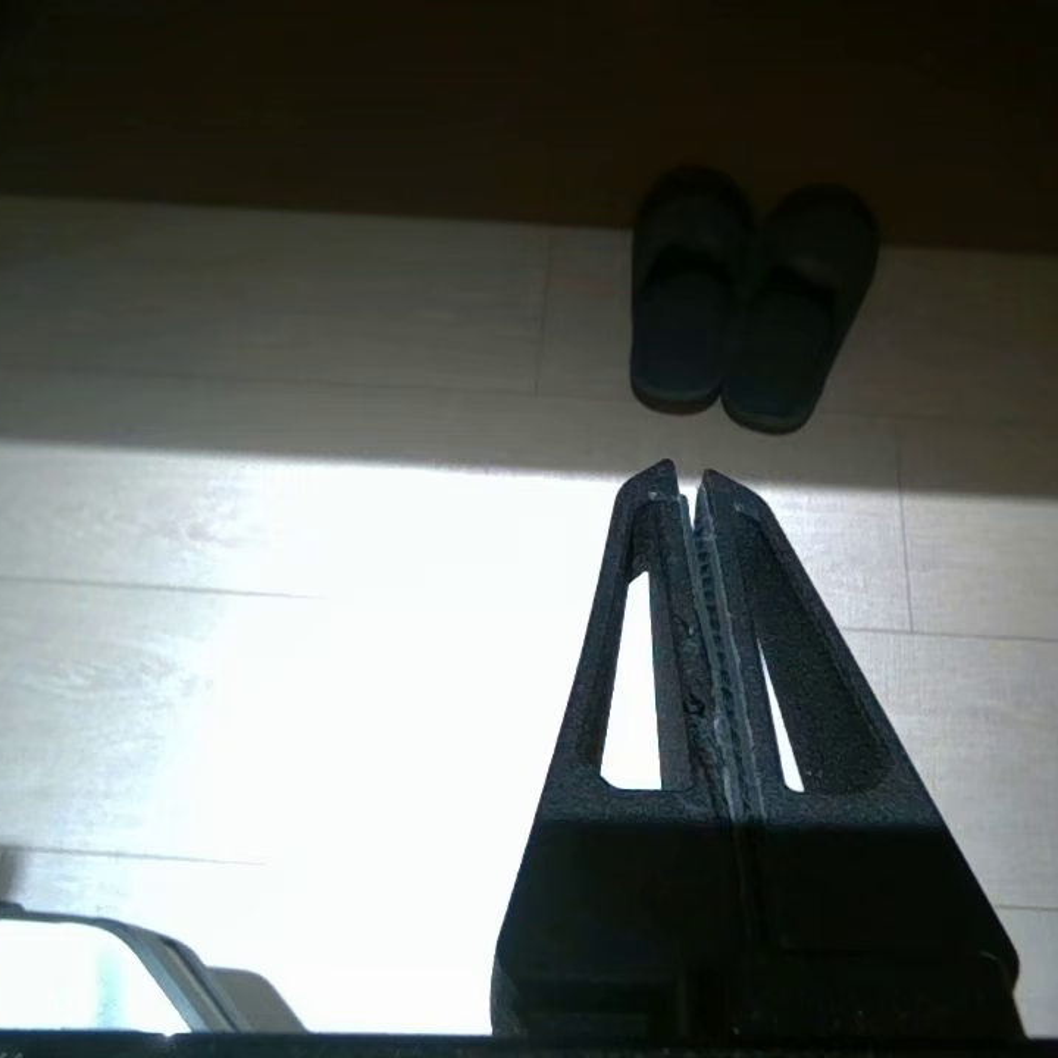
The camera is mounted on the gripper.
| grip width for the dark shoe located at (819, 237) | 9.6 cm |
